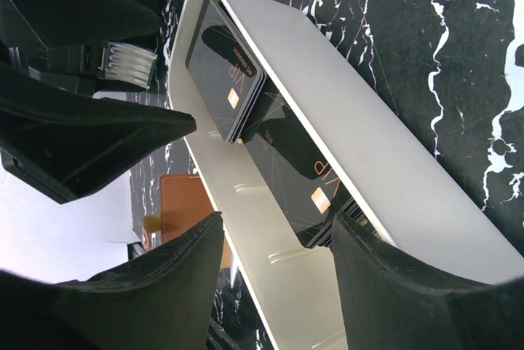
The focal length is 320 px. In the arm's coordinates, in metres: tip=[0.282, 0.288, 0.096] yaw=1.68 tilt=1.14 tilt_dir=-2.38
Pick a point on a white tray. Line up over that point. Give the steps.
White tray: at (379, 153)
Where the gripper would land: (308, 213)
Gap right in the image ≈ 0.033 m
Gap up in the image ≈ 0.031 m
Image right, in the arm's axes = (cos(yaw), sin(yaw)) = (cos(1.68), sin(1.68)) = (-0.109, 0.994)
Image up, in the arm's axes = (-sin(yaw), cos(yaw)) = (-0.994, -0.109)
Move = gap right · image right + gap up · image up = 0.033 · (-0.109, 0.994) + 0.031 · (-0.994, -0.109) = (-0.034, 0.029) m
New position = tip + move = (0.282, 0.288) + (-0.034, 0.029) = (0.248, 0.317) m
Distance to move = √((-0.034)² + 0.029²) = 0.045 m
Already lined up (within 0.02 m)? 0.045 ≥ 0.02, so no
